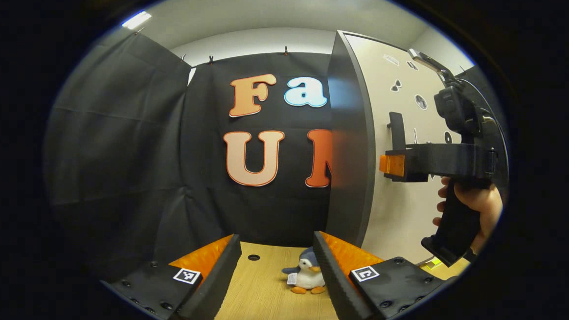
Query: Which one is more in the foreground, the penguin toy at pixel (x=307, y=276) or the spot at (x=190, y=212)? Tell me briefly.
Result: That would be the penguin toy at pixel (x=307, y=276).
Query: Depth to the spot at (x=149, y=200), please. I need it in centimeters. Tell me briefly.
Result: That's 55.8 cm.
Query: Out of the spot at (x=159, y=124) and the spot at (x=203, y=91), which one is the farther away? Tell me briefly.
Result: I'd go with the spot at (x=203, y=91).
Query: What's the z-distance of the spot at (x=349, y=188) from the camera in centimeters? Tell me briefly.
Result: That's 40.5 cm.
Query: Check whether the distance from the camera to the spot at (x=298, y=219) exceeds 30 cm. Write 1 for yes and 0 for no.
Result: 1
